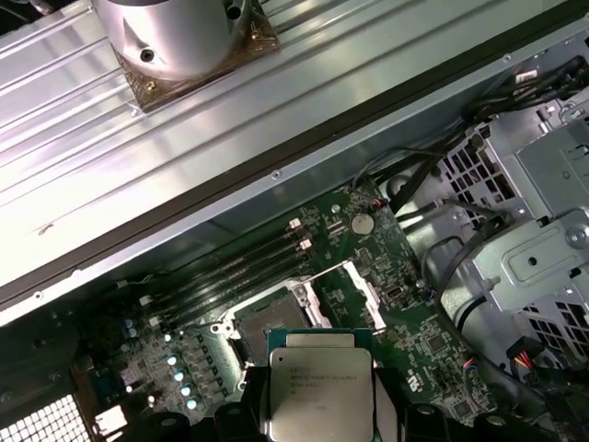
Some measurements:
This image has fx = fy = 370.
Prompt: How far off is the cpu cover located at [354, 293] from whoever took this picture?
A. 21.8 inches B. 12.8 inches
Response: B. 12.8 inches

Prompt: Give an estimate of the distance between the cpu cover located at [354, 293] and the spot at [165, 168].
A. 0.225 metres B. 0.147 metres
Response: A. 0.225 metres

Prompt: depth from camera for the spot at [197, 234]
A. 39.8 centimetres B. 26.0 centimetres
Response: B. 26.0 centimetres

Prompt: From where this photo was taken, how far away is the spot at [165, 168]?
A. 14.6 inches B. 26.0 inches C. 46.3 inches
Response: A. 14.6 inches

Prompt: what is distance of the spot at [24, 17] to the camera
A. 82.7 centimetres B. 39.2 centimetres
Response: B. 39.2 centimetres

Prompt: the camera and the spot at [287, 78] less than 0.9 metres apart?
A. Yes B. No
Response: A. Yes

